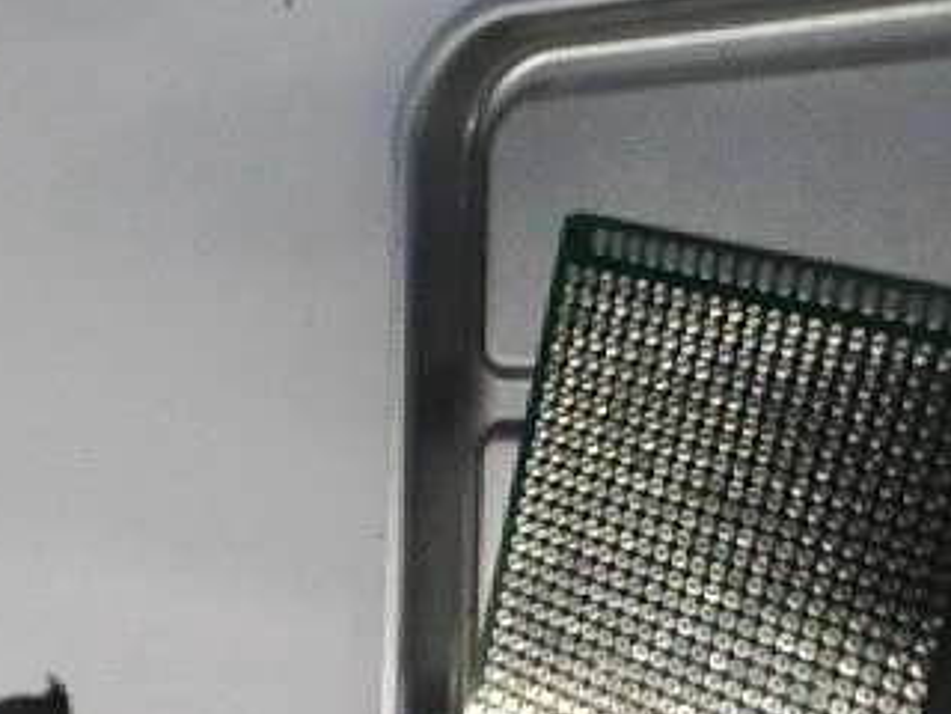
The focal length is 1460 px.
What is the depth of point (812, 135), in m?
0.17
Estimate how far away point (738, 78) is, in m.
0.17
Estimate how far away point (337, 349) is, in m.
0.21
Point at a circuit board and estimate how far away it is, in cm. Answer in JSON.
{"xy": [771, 438], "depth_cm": 16.9}
